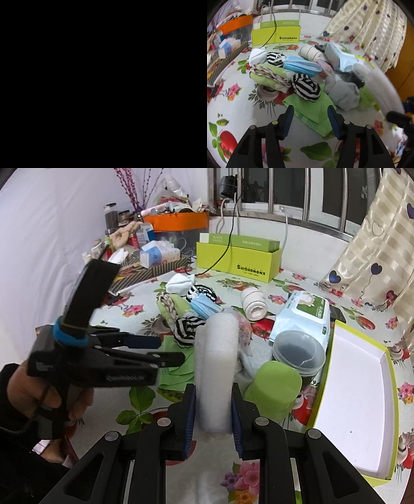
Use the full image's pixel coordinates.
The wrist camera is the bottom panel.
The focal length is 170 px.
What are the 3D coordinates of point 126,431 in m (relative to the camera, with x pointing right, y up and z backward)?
(-0.097, -0.113, -0.169)

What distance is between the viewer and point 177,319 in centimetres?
28.3

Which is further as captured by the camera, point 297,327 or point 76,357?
point 297,327

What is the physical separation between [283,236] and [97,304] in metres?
0.655

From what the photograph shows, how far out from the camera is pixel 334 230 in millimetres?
386

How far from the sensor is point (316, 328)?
22.2cm

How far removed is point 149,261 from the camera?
568 mm

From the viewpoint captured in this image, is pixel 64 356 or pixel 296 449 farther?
pixel 64 356

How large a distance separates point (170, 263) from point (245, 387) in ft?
1.712

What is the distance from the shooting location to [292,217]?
467 millimetres

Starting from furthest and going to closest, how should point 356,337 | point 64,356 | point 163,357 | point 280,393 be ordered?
point 356,337 > point 163,357 > point 280,393 > point 64,356

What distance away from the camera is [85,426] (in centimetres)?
16.4

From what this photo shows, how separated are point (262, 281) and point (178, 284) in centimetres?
26.5

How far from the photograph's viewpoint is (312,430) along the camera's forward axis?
2.49 inches

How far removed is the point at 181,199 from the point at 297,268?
0.577 m

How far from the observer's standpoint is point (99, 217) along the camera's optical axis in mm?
746

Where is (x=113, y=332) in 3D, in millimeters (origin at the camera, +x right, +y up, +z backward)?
(-124, 6, -208)
